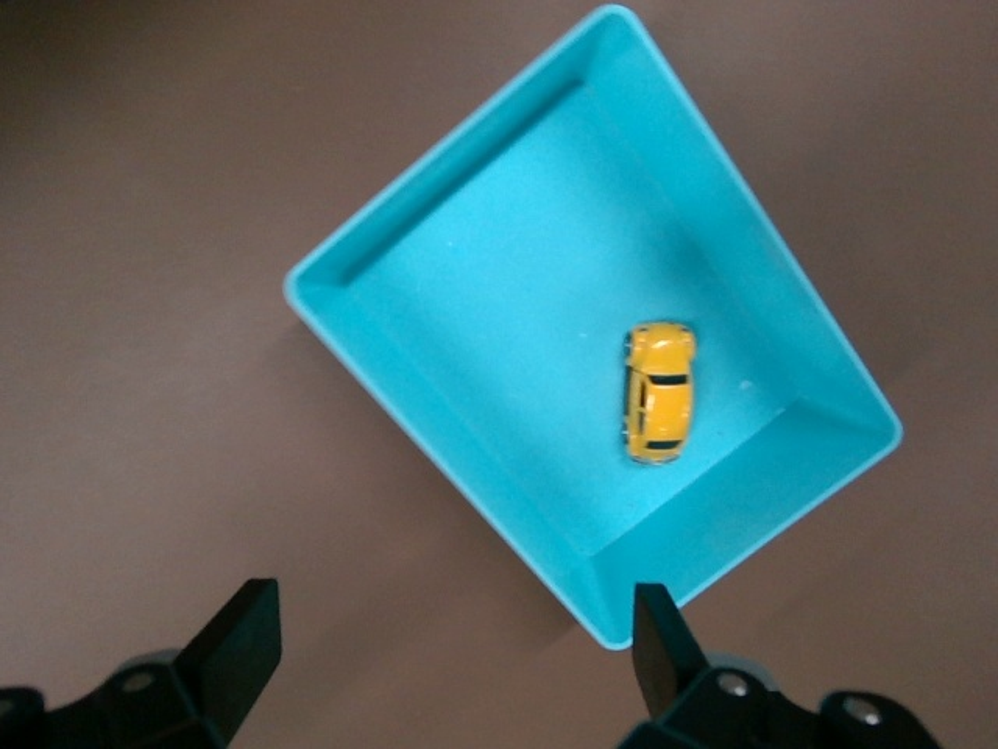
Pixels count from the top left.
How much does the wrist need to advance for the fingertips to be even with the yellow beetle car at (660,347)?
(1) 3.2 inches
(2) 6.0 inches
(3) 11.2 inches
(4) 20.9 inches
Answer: (3) 11.2 inches
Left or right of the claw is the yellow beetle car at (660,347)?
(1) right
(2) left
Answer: (1) right
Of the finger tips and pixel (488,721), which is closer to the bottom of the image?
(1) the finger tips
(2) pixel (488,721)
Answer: (2) pixel (488,721)
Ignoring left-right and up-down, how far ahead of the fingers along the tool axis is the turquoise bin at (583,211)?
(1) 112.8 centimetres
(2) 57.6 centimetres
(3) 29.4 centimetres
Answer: (3) 29.4 centimetres
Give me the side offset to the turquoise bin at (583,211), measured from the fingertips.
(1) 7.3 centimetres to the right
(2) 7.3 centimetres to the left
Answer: (1) 7.3 centimetres to the right
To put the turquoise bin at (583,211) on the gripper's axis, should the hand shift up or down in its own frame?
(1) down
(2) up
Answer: (2) up
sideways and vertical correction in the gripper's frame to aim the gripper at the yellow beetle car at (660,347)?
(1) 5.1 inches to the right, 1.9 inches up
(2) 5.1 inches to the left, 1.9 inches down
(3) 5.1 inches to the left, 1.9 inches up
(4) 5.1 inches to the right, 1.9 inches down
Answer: (1) 5.1 inches to the right, 1.9 inches up
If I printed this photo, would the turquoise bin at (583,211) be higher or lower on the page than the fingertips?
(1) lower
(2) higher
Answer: (2) higher
